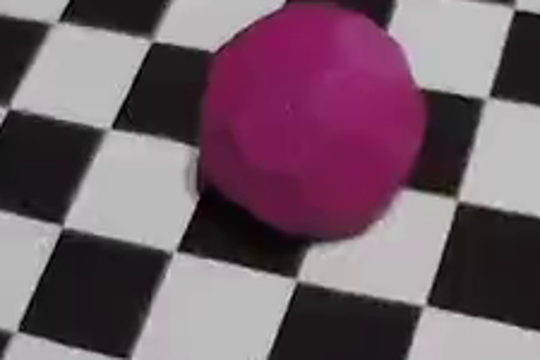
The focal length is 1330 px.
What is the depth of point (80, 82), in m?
0.221
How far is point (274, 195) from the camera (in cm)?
18.6
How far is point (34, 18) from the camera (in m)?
0.229
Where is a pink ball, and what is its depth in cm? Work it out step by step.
Position in the image: (315, 118)
Opposite edges: (259, 222), (363, 14)
Span in the image = √((363 - 259)² + (222 - 14)²) = 233 px
Real span ≈ 3.4 cm
Distance from the camera = focal length · real span / span in the image = 1330 · 3.4 / 233 = 19.4 cm
